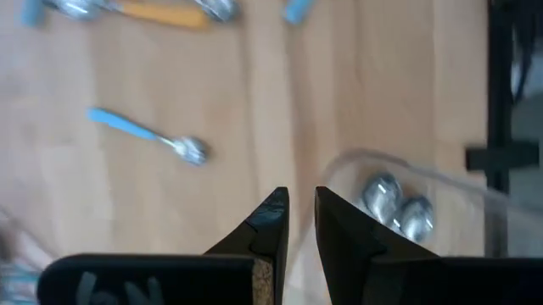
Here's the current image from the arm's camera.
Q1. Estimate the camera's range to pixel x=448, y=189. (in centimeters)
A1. Roughly 27.0cm from the viewpoint.

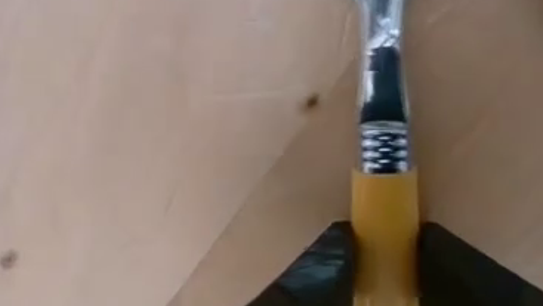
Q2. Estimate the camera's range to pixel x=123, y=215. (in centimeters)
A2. Roughly 11.1cm from the viewpoint.

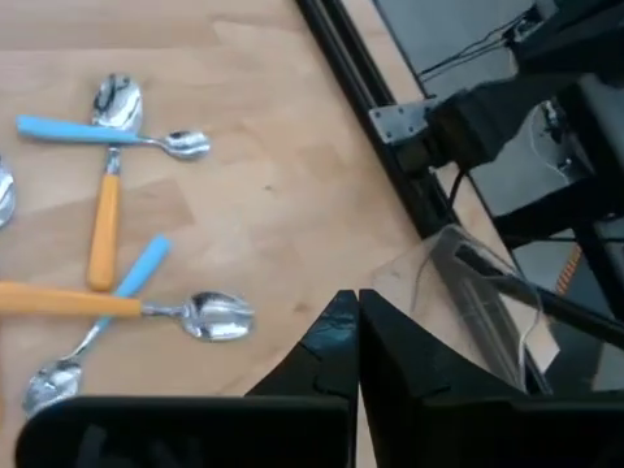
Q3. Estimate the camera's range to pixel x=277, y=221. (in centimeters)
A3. Roughly 43.9cm from the viewpoint.

